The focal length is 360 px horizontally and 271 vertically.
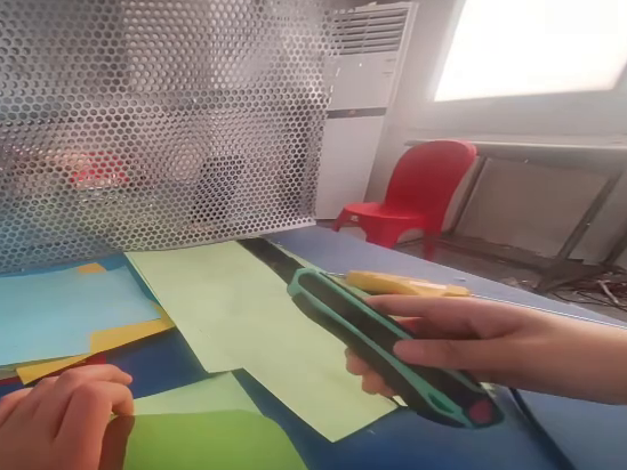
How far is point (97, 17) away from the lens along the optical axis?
2.365 ft

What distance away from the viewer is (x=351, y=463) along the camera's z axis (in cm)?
21.3

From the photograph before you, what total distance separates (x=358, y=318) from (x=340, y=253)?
0.319 meters

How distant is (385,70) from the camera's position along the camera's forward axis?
2593 mm

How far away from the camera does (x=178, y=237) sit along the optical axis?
52.3cm

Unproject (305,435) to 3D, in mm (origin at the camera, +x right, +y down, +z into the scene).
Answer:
(-3, 163, 221)

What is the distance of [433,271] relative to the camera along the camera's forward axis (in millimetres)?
510

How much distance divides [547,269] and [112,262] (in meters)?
2.314

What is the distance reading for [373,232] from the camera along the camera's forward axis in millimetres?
2249

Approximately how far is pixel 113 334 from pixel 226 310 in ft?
0.379

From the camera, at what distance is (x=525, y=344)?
0.690ft

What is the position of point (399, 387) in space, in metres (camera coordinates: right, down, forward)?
(0.046, 0.116, 0.229)

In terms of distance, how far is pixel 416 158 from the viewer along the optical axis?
7.359 ft

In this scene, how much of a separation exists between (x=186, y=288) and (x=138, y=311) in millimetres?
68

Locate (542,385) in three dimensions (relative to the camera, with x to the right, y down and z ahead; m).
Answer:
(0.099, 0.094, 0.210)

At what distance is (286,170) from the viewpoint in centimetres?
62.6

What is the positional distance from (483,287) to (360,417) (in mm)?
285
